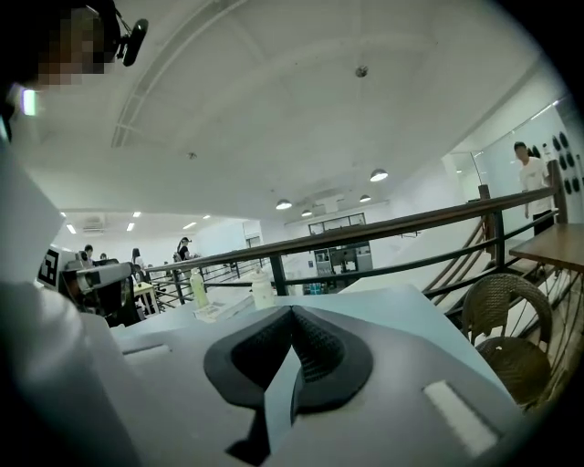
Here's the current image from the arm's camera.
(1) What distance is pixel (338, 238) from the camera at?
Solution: about 63.8 centimeters
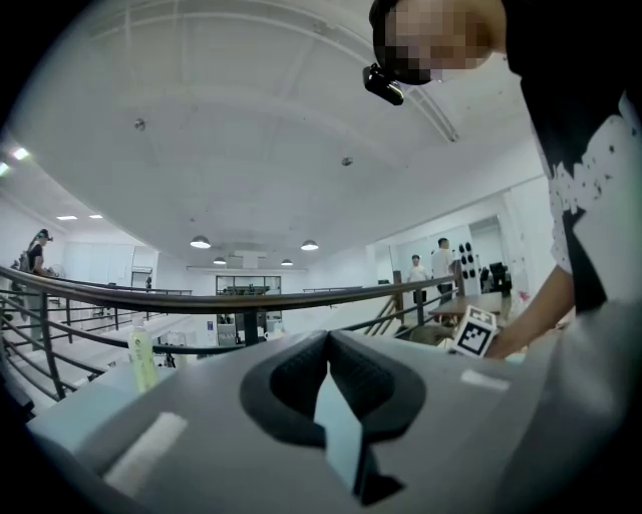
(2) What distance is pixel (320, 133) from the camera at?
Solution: about 231.0 centimeters
